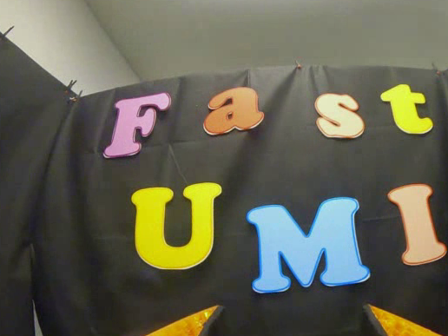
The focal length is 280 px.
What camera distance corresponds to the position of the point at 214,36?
1993 mm

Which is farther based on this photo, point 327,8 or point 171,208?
point 327,8

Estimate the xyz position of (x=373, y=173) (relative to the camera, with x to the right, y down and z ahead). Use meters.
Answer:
(0.473, 0.016, 0.808)

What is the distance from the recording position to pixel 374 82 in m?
0.996

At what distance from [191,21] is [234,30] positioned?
35.3 cm

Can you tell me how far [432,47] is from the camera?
155.8 centimetres

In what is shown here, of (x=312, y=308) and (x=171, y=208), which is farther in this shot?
(x=171, y=208)

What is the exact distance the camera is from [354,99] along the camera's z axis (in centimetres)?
97.2

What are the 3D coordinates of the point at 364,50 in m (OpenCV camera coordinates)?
(1.017, -1.112, 1.822)

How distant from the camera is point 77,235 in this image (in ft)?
2.994

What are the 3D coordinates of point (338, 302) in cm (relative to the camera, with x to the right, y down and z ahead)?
(30.4, 44.0, 65.8)

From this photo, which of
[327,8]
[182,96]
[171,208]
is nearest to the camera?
[171,208]

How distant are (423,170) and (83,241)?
123.8 cm

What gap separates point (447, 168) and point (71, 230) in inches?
54.18

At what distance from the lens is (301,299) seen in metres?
0.688

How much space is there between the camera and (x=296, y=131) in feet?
3.098

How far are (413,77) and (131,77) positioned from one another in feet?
7.426

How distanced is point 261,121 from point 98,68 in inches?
63.92

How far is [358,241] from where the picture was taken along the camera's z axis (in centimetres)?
72.4

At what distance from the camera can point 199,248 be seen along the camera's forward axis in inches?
32.07

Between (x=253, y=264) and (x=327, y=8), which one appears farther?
(x=327, y=8)

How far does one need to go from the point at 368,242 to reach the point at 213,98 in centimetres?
83.3

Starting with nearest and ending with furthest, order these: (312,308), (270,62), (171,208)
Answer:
1. (312,308)
2. (171,208)
3. (270,62)
